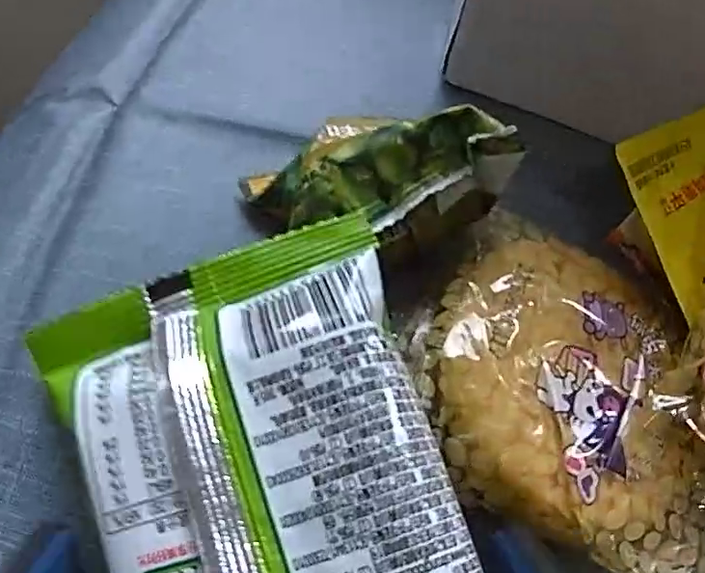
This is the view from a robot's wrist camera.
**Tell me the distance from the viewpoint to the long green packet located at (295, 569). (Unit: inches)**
3.5 in

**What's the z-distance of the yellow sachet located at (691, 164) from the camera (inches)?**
5.8 in

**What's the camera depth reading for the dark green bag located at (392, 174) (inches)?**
5.2 in

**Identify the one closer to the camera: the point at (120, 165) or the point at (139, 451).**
the point at (139, 451)

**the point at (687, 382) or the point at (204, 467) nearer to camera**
the point at (204, 467)

